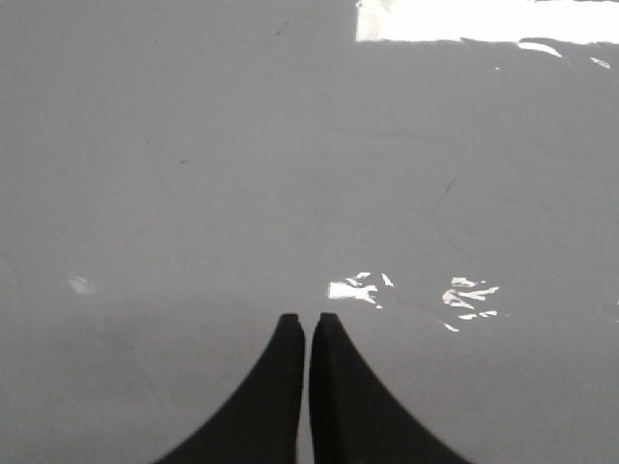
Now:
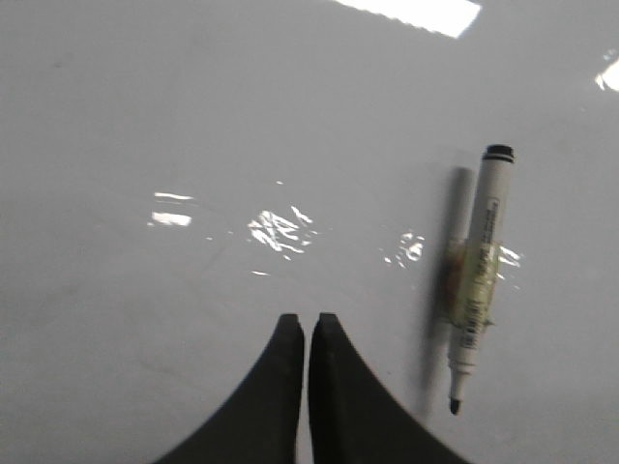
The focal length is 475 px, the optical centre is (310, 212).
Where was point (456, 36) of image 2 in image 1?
out of view
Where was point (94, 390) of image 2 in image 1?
[350, 317]
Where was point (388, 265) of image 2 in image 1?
out of view
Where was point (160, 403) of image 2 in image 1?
[416, 334]
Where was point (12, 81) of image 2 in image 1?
[249, 43]
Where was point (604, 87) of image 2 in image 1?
out of view
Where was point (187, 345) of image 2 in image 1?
[434, 272]
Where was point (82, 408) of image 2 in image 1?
hidden
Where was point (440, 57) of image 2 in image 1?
out of view
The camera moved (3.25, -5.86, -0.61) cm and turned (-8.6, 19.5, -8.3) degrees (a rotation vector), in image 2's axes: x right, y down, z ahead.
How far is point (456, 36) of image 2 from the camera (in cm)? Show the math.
Match in image 1: out of view, so can't triangulate
Depth by eye ≈ 24.5 cm
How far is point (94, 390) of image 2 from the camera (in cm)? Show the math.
Match in image 1: (350, 317)
Lens distortion: small
With the camera's turn undone = (350, 317) rotated by (8.6, -19.5, 8.3) degrees = (176, 239)
Shift in y = 239 − 390 = -151 px
Pixels from centre = 239 − 212 = 27 px
Depth = (focal length × move down − pixels from centre × move ahead) ÷ shift = (475 × (-5.86) − 27 × (-0.61)) ÷ (-151) = (-2783.5 − (-16.47)) ÷ (-151) = -2767.03 ÷ (-151) = 18.3 cm
